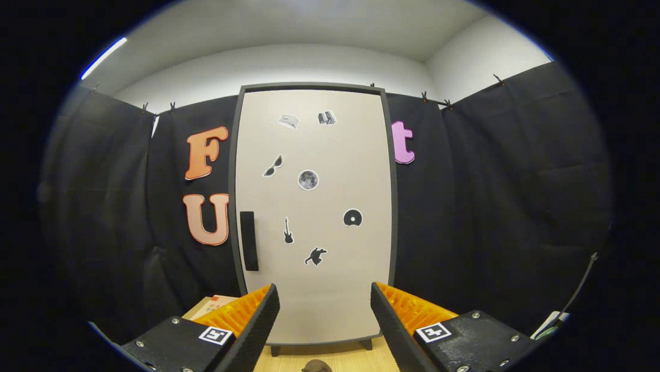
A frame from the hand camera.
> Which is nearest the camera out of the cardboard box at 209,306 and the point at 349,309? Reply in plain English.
The point at 349,309 is nearer the lens.
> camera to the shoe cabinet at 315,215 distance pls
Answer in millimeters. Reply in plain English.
About 391 mm.
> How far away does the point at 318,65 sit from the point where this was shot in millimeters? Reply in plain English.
The point at 318,65 sits about 1079 mm away.
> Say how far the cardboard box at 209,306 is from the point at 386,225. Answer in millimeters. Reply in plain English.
Estimated: 712 mm.
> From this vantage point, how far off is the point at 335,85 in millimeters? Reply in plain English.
The depth is 431 mm.
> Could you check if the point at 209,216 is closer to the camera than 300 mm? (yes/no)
No
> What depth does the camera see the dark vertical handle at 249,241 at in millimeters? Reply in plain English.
Roughly 345 mm from the viewpoint.
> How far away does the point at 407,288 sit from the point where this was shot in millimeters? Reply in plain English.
The camera is 963 mm from the point at 407,288.
